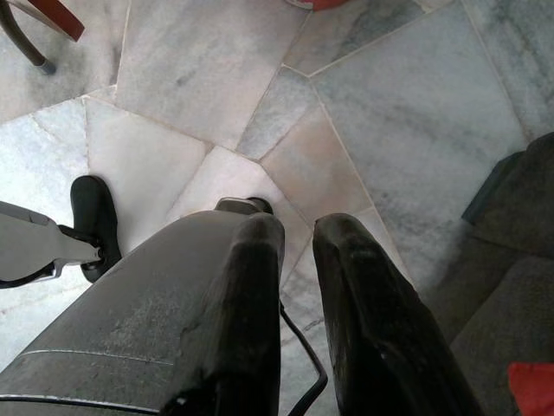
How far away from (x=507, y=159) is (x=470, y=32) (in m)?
0.230

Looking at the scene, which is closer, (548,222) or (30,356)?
(30,356)

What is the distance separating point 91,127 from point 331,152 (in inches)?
16.99

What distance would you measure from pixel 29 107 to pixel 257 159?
416 mm

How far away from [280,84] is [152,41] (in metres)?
0.235

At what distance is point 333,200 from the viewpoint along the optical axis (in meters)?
0.632

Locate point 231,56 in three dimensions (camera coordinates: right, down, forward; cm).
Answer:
(-8.0, -26.2, 60.5)

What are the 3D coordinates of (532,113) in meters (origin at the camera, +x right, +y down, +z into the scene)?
(0.455, -0.165, 0.615)

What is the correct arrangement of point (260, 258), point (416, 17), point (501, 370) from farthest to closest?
point (416, 17), point (501, 370), point (260, 258)

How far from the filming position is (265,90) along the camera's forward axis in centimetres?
61.1

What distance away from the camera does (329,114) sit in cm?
61.5

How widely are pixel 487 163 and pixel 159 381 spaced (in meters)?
0.682

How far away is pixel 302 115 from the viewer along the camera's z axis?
61.5 cm

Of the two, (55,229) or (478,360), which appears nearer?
(478,360)

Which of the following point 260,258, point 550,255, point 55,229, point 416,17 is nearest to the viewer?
point 260,258

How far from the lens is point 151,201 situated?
2.077 ft

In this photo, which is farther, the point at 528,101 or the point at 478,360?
the point at 528,101

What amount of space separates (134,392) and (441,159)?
25.25 inches

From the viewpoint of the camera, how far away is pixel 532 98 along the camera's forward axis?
613mm

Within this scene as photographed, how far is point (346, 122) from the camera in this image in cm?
61.6

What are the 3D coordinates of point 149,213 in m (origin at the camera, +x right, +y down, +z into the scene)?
(-0.234, 0.013, 0.636)

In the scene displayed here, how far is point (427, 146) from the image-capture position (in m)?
0.620

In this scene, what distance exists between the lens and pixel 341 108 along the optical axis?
613 mm
